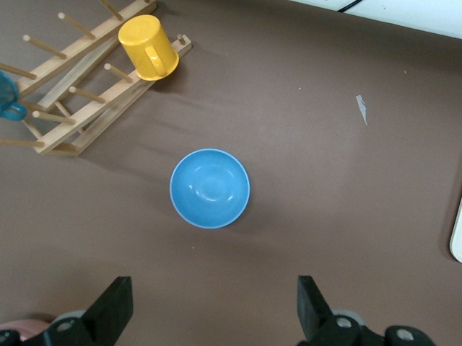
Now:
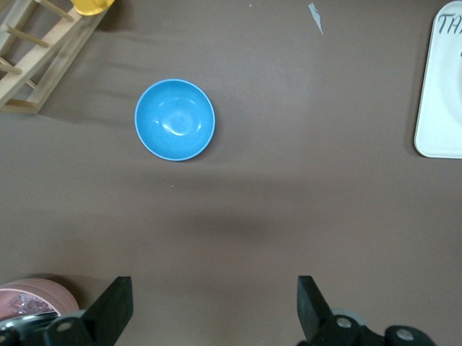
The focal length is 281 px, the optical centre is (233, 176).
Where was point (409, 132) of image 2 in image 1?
[445, 235]
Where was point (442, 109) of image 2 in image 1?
out of view
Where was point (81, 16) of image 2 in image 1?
[139, 79]
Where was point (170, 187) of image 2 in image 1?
[190, 248]
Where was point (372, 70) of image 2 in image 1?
[412, 166]
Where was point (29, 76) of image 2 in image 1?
[81, 126]
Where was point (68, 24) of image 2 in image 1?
[126, 84]
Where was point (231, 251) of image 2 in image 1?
[241, 326]
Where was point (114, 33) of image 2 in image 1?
[165, 94]
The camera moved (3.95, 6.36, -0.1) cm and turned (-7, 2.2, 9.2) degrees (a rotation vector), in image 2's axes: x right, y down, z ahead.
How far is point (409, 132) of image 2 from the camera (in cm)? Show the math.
Same point in image 1: (445, 235)
Lens distortion: small
With the camera's turn undone = (445, 235) rotated by (7, -2.2, -9.2) degrees = (430, 167)
Shift in y = 167 - 132 = 35 px
Pixels from centre = 167 - 176 = -9 px
Depth = (focal length · move down - pixels from centre · move ahead) / shift = (281 · 6.36 - (-9) · (-0.1)) / 35 = (1787.16 - 0.9) / 35 = 1786.26 / 35 = 51.0 cm
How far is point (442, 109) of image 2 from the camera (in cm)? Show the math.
Same point in image 1: out of view, so can't triangulate
Depth by eye ≈ 50.7 cm
